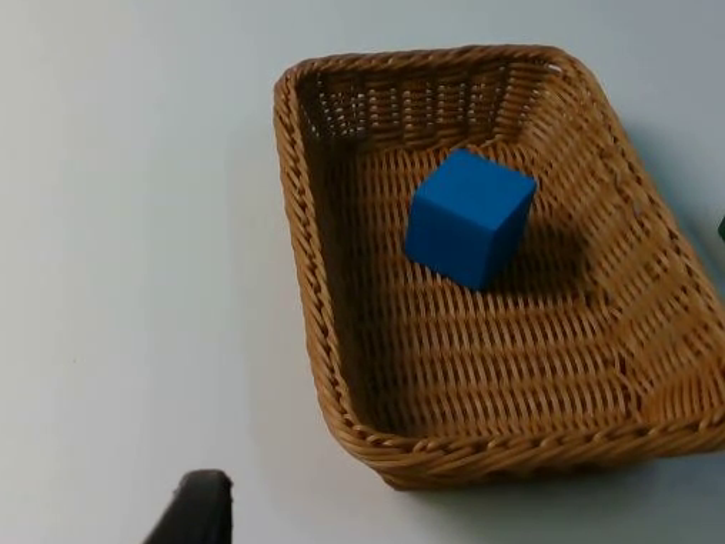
Quick check: width of the blue cube?
[1] 4.7 cm [2] 6.7 cm
2
